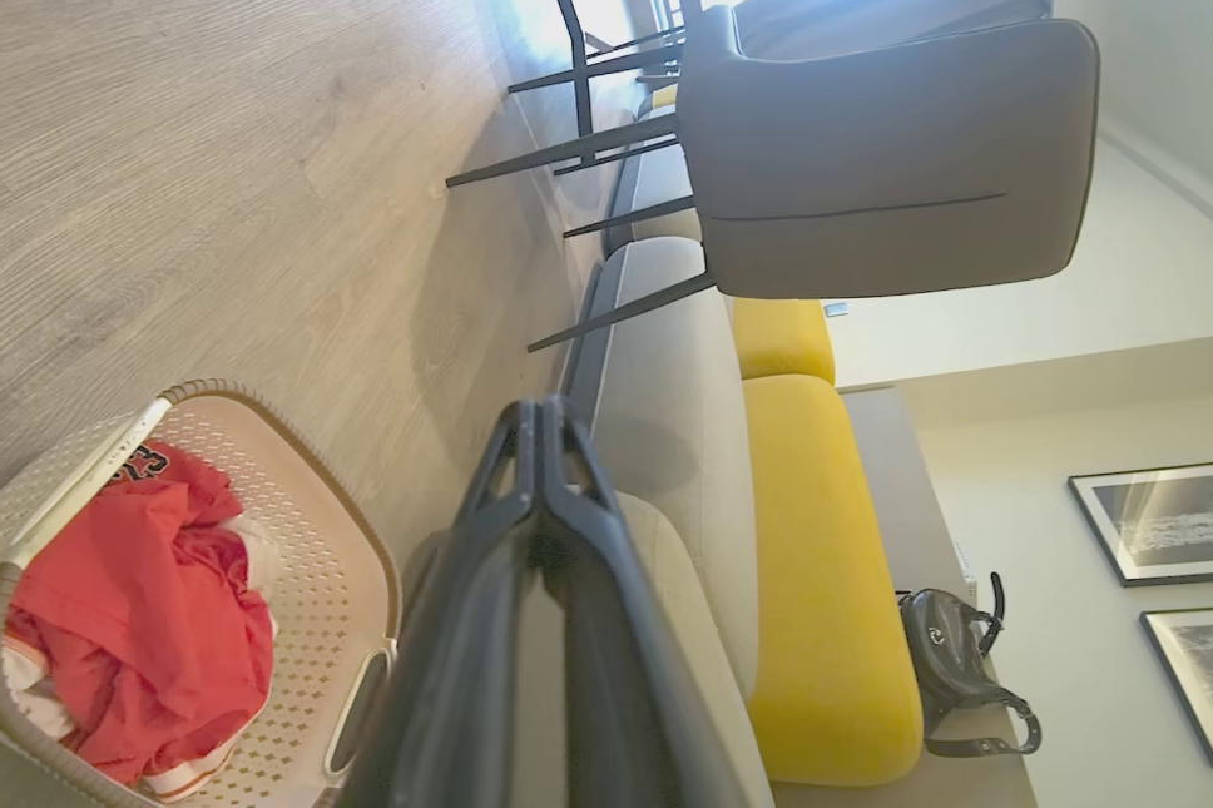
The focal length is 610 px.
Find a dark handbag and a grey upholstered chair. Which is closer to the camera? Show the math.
Dark handbag: pixel (960, 670), depth ≈ 163.0 cm
Grey upholstered chair: pixel (884, 158), depth ≈ 87.3 cm
Comparison: 87.3 < 163.0
Answer: grey upholstered chair
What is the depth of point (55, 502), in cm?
30.4
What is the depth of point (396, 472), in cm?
81.2
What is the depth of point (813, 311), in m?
2.364
